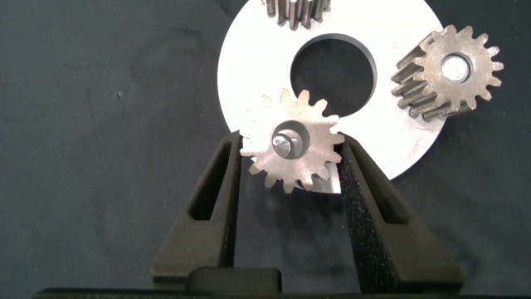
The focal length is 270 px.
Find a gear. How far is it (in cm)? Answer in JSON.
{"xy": [290, 140], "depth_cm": 11.3}
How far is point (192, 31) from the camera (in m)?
0.177
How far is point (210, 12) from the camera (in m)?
0.177
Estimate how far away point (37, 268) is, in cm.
17.4
